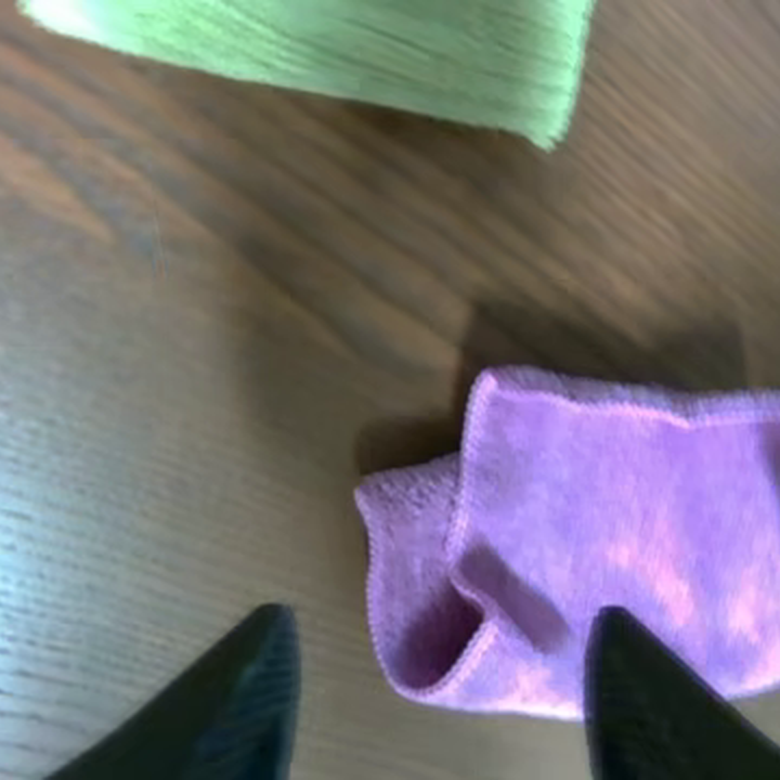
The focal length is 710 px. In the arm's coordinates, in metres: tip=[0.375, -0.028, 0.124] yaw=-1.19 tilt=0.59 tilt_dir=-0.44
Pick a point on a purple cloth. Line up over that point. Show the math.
Purple cloth: at (625, 495)
Going straight down, the gripper lands at: (237, 473)
Error right in the picture ≈ 0.118 m
Error up in the picture ≈ -0.010 m
Picture right, in the arm's axes = (cos(yaw), sin(yaw)) = (cos(-1.19), sin(-1.19)) = (0.372, -0.928)
Picture up, in the arm's axes = (-sin(yaw), cos(yaw)) = (0.928, 0.372)
Move = error right × picture right + error up × picture up = 0.118 × (0.372, -0.928) + (-0.010) × (0.928, 0.372) = (0.035, -0.113) m
New position = tip + move = (0.375, -0.028) + (0.035, -0.113) = (0.410, -0.141) m
Distance to move = √(0.035² + (-0.113)²) = 0.118 m
Lined up to begin with (within 0.02 m)? 0.118 ≥ 0.02, so no
